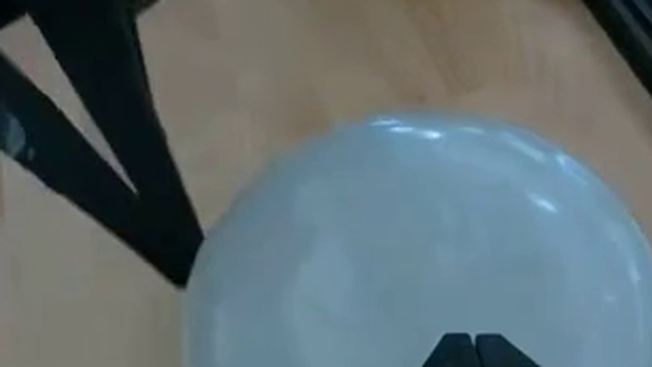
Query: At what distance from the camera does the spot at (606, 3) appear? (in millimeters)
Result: About 397 millimeters from the camera.
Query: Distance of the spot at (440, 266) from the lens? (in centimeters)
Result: Looks like 14.0 centimeters.
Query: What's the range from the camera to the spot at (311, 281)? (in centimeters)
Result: Approximately 14.5 centimeters.
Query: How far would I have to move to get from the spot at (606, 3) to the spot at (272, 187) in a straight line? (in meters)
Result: I'd say 0.316 meters.
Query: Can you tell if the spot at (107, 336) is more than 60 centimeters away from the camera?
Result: no
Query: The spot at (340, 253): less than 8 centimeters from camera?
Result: no
